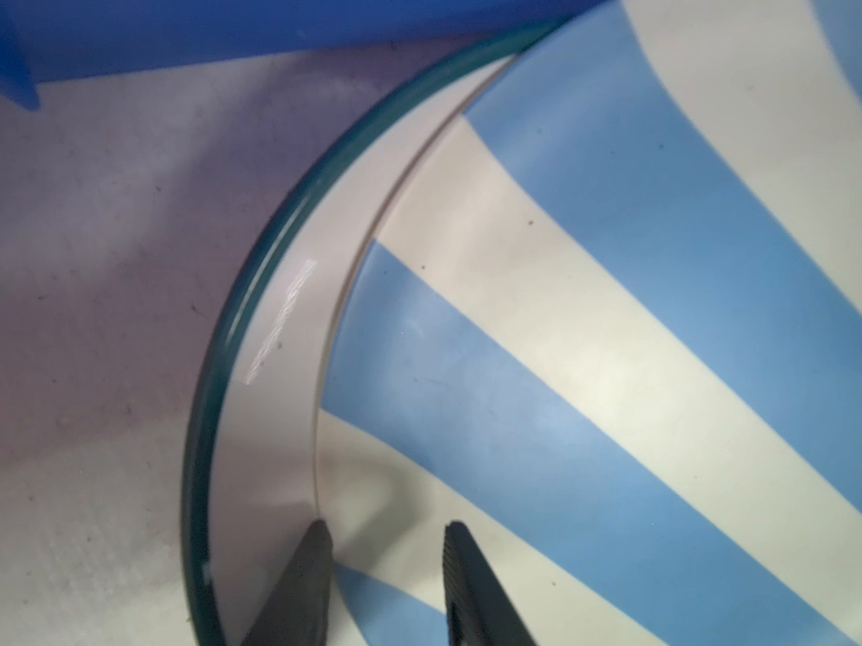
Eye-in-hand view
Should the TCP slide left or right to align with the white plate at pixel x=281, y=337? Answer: Left
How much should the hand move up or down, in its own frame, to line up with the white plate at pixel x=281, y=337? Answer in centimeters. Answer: Up 4.7 cm
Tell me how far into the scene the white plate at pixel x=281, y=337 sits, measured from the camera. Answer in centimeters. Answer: 8.2 cm
